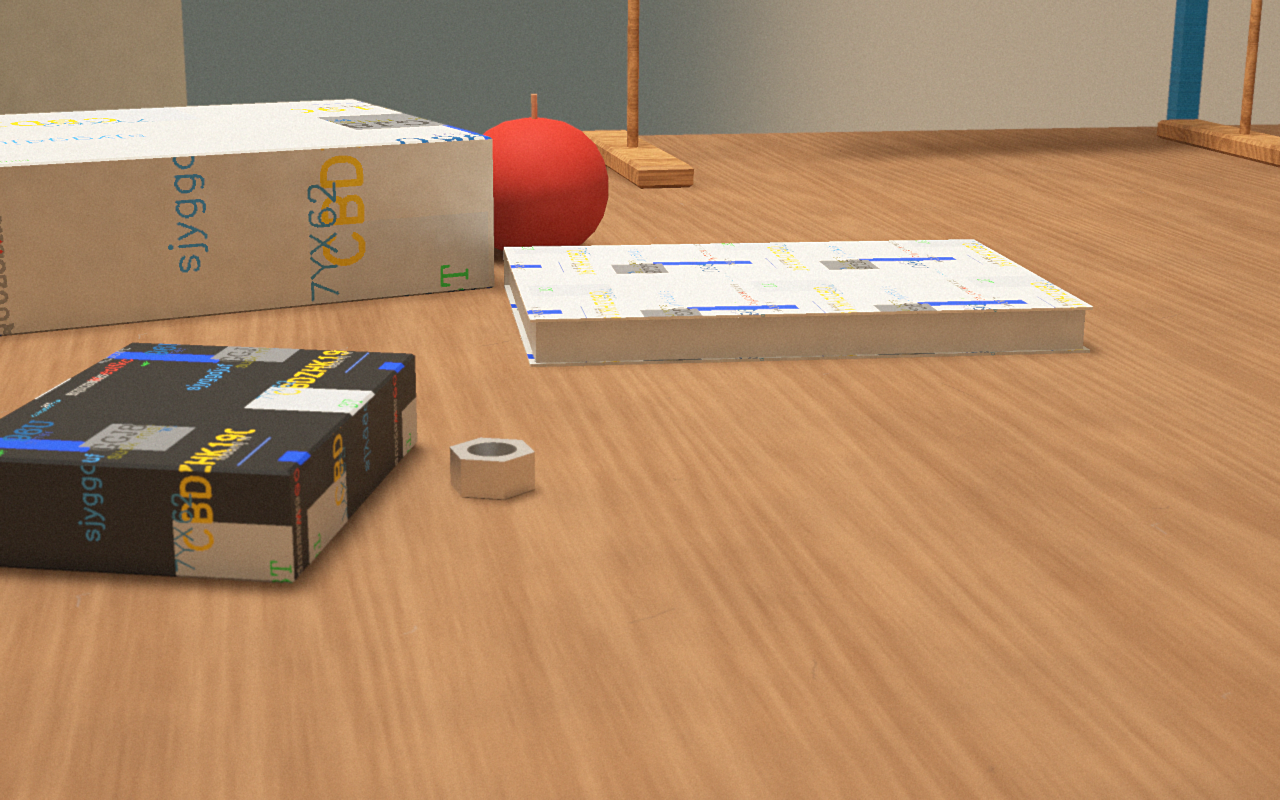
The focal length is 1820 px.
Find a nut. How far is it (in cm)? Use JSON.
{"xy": [492, 468], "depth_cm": 45.2}
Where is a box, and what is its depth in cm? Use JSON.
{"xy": [201, 460], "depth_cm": 39.7}
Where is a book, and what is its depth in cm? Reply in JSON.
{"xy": [782, 303], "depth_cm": 60.8}
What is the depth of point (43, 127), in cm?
70.7
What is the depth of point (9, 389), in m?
0.554
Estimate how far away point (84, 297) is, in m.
0.631
